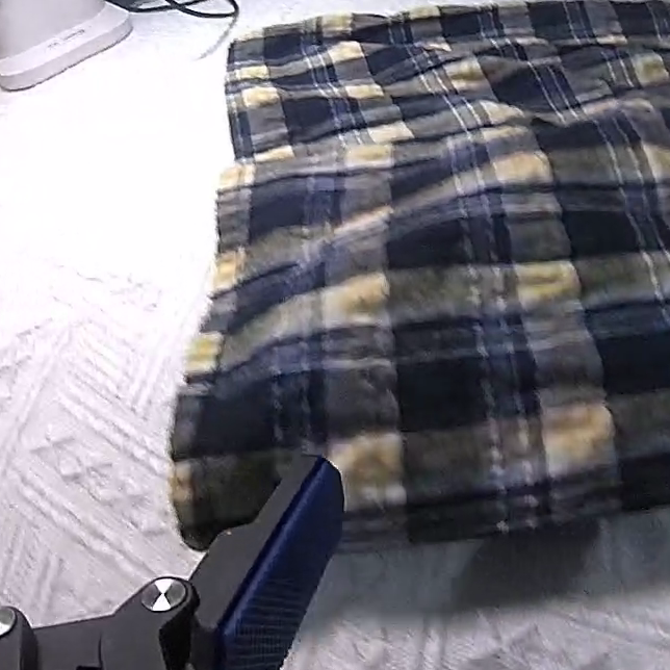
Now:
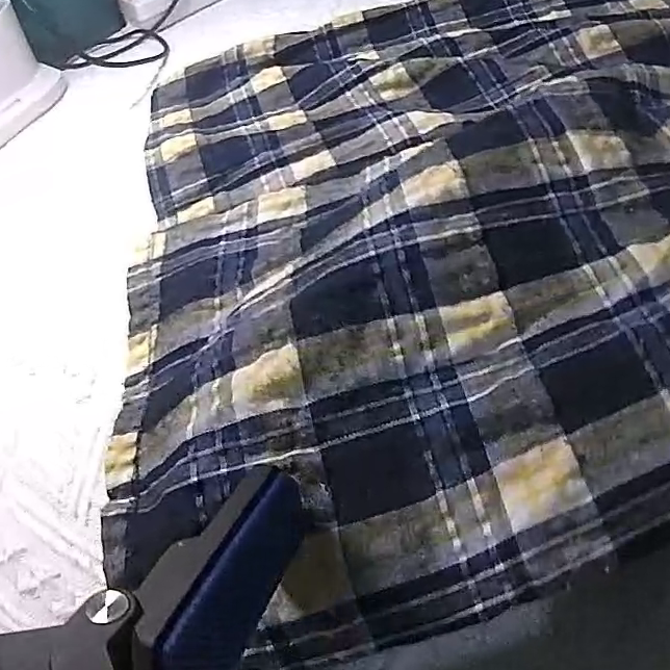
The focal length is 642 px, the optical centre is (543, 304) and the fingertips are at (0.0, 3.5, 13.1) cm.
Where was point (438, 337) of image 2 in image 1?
[511, 288]
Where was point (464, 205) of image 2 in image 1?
[548, 188]
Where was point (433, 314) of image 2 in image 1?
[509, 269]
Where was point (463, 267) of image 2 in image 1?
[541, 236]
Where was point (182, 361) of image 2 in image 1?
[272, 282]
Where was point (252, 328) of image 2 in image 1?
[347, 260]
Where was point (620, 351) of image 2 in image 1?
[663, 340]
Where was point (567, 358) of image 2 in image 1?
[619, 335]
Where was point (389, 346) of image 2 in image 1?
[468, 289]
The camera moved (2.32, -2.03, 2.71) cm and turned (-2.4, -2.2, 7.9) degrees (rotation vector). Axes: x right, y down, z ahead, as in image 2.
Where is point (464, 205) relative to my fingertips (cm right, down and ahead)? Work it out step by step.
Same point in image 1: (548, 188)
Lens distortion: small
Without the rotation = (548, 188) rotated by (2.4, 2.2, -7.9) degrees = (555, 159)
Parallax in x = 555 - 464 = 91 px
Pixels from centre = 555 - 543 = 12 px
Depth = (focal length · move right - pixels from centre · move ahead) / parallax = (642 · 2.32 - 12 · 2.71) / 91 = (1489.44 - 32.52) / 91 = 1456.92 / 91 = 16.0 cm
Right of the camera = (x - centre x) · depth / focal length = (464 - 543) · 16.0 / 642 = -2.0 cm
Down from the camera = (y - centre y) · depth / focal length = (205 - 304) · 16.0 / 642 = -2.5 cm
Offset = (right, down, depth) - fingertips = (-2.0, -2.5, 16.0) - (0.0, 3.5, 13.1) = (-2.0, -6.0, 2.9) cm
Would closing now pinch that exact spot? no
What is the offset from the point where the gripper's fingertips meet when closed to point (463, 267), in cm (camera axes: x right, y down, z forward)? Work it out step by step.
Same point in image 1: (541, 236)
Lens distortion: small
Without the rotation = (541, 236) rotated by (2.4, 2.2, -7.9) degrees = (554, 208)
Parallax in x = 554 - 463 = 91 px
Pixels from centre = 554 - 543 = 11 px
Depth = (focal length · move right - pixels from centre · move ahead) / parallax = (642 · 2.32 - 11 · 2.71) / 91 = (1489.44 - 29.81) / 91 = 1459.63 / 91 = 16.0 cm
Right of the camera = (x - centre x) · depth / focal length = (463 - 543) · 16.0 / 642 = -2.0 cm
Down from the camera = (y - centre y) · depth / focal length = (267 - 304) · 16.0 / 642 = -0.9 cm
Offset = (right, down, depth) - fingertips = (-2.0, -0.9, 16.0) - (0.0, 3.5, 13.1) = (-2.0, -4.4, 2.9) cm
Would closing now pinch that exact spot? no
